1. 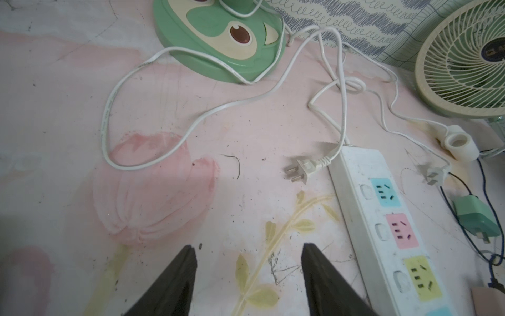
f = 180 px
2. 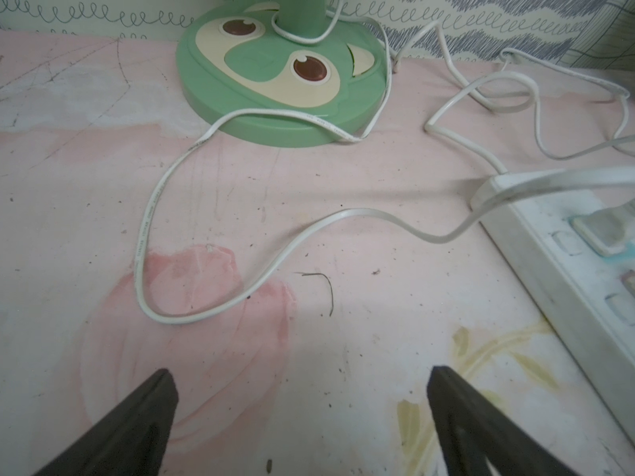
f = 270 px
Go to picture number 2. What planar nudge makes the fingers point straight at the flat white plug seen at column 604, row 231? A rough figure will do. 0.20m right, then 0.01m up
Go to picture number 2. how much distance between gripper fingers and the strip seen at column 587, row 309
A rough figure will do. 0.17m
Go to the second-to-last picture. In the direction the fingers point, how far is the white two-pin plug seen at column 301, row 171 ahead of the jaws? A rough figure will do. 0.12m
